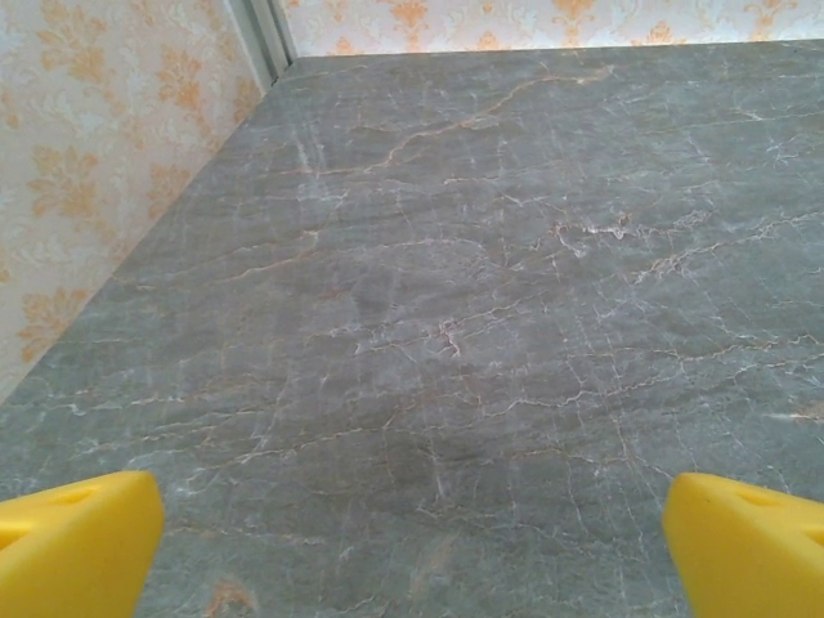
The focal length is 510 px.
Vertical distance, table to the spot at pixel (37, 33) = 10.9 centimeters
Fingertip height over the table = 10.4 centimeters
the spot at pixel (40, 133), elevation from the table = 6.7 centimeters
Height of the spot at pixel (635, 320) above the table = 0.0 centimeters
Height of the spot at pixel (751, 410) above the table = 0.0 centimeters
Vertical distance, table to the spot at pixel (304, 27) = 1.6 centimeters
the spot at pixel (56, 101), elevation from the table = 7.5 centimeters
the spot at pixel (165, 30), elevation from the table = 6.8 centimeters
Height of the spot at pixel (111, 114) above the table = 4.8 centimeters
